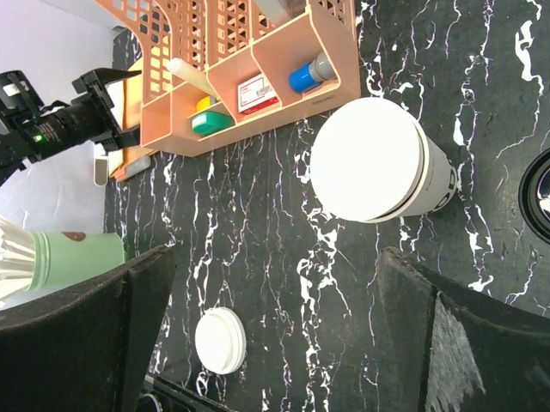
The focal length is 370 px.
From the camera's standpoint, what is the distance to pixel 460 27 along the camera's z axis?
0.345m

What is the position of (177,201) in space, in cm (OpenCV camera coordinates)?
(-16.7, -0.8, 65.0)

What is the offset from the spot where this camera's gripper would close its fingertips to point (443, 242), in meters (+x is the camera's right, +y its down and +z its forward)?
(0.158, 0.015, 0.191)

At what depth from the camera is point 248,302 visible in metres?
0.511

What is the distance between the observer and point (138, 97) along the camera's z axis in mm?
759

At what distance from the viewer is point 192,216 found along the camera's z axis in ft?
2.024

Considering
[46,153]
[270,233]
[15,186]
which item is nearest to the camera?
[270,233]

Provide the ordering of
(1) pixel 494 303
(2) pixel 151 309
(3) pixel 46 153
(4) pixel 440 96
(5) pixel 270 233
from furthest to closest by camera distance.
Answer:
(3) pixel 46 153, (5) pixel 270 233, (4) pixel 440 96, (2) pixel 151 309, (1) pixel 494 303

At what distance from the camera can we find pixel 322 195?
28.3 cm

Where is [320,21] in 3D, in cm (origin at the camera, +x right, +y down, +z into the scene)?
(4.6, -18.4, 37.0)

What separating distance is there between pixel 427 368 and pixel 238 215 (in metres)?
0.455

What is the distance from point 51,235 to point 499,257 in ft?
2.351

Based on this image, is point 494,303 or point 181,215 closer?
point 494,303

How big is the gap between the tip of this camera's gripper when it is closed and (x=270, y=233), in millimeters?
346

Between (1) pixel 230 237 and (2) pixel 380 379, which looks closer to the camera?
(2) pixel 380 379

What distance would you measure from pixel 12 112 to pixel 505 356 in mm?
621

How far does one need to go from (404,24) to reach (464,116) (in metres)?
0.125

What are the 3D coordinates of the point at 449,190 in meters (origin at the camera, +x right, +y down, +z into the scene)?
(0.153, -0.013, 0.317)

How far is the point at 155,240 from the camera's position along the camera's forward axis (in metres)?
0.689

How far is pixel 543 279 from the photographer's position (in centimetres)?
28.4

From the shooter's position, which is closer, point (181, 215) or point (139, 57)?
point (181, 215)

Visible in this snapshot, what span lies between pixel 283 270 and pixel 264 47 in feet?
0.872

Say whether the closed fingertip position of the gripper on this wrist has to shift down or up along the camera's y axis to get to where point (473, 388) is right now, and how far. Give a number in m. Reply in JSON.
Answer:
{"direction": "down", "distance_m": 0.017}

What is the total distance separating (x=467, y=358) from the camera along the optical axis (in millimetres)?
74

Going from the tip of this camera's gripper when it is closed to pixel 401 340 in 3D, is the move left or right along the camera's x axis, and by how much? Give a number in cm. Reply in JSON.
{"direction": "right", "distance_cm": 4.1}

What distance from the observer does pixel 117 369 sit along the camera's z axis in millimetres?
104

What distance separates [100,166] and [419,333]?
0.869 metres
